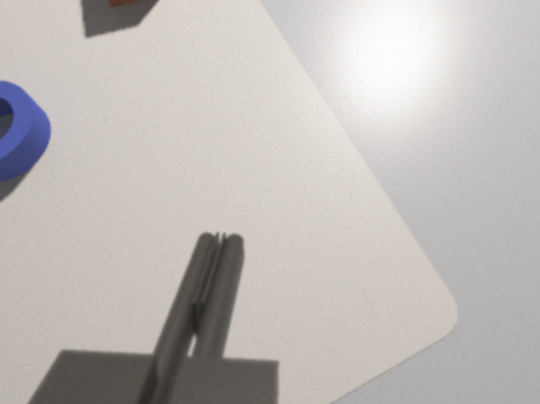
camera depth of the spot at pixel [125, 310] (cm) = 23.2
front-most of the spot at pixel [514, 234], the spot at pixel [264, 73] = spot at pixel [514, 234]
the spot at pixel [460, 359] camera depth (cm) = 21.3
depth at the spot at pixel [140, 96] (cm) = 27.5
